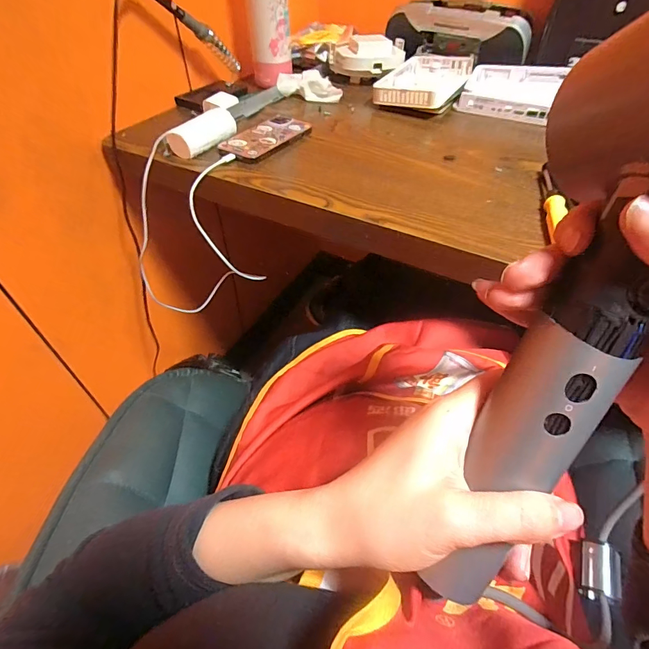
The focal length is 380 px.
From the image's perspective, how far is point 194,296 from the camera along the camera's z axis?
0.695 metres

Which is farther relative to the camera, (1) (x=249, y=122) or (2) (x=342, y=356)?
(1) (x=249, y=122)

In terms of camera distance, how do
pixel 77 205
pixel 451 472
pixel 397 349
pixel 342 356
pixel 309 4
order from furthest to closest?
pixel 309 4
pixel 77 205
pixel 342 356
pixel 397 349
pixel 451 472

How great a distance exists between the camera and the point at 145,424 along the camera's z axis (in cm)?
44.9

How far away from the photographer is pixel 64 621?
209 millimetres

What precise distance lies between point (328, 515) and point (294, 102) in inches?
26.67

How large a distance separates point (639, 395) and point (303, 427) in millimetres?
268

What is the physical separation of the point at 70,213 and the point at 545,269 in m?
0.623

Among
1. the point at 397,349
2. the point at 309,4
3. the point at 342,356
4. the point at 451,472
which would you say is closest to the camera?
the point at 451,472

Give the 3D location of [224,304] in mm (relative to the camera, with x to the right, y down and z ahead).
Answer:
(-248, -49, 943)

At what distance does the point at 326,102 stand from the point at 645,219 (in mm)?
644

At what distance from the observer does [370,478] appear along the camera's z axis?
0.170 m

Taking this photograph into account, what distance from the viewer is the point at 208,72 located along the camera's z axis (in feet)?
2.144

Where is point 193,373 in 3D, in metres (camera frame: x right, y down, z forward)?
(-0.193, 0.073, 0.563)

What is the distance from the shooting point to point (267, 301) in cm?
109.1

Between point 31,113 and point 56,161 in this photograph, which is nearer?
point 31,113

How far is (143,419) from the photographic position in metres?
0.451

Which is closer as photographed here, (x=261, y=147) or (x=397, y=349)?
(x=397, y=349)

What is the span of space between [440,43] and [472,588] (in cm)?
88.6

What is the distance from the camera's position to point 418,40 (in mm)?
702

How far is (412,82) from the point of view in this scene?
671 mm

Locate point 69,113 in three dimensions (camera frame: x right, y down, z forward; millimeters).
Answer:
(-326, -269, 486)

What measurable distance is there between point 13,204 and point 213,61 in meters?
0.395
